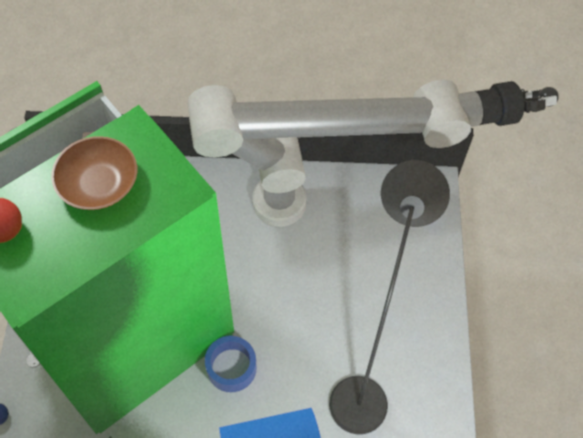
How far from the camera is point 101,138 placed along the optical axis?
1187mm

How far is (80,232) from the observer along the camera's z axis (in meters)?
1.146

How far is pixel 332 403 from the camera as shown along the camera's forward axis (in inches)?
62.59

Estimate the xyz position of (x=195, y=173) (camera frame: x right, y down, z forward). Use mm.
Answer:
(-139, -65, 1193)

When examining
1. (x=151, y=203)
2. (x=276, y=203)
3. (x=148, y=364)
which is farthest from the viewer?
(x=276, y=203)

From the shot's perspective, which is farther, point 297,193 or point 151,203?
point 297,193

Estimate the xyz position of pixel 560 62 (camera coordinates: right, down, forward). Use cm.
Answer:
(92.3, -53.6, 283.7)

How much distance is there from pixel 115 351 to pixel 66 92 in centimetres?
161.1

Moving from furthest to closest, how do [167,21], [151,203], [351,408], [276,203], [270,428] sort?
1. [167,21]
2. [276,203]
3. [351,408]
4. [151,203]
5. [270,428]

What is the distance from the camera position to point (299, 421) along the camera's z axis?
1001mm

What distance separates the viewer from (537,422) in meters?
2.248

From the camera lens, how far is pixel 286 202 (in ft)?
5.732

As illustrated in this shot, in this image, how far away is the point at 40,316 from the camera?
43.12 inches

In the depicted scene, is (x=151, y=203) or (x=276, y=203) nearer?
(x=151, y=203)

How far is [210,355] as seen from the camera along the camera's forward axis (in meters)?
1.601

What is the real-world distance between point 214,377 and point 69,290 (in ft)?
1.771

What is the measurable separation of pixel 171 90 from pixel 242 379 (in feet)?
4.661

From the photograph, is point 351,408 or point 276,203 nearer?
point 351,408

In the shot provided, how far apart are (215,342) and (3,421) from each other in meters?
0.422

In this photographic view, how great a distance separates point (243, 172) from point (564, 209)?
1.190m

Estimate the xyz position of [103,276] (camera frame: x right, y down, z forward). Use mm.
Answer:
(-257, 78, 1130)

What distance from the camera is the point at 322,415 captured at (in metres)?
1.597

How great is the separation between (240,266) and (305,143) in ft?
1.005
